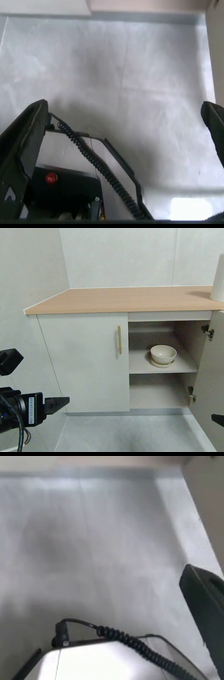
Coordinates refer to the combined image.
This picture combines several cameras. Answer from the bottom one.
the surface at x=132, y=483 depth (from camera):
103 cm.
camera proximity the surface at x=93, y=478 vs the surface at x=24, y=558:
The surface at x=24, y=558.
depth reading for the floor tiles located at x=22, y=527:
85 cm.
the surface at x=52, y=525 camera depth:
89 cm.
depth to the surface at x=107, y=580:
94 cm.
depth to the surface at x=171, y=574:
104 cm.
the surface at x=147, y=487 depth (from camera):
105 cm.
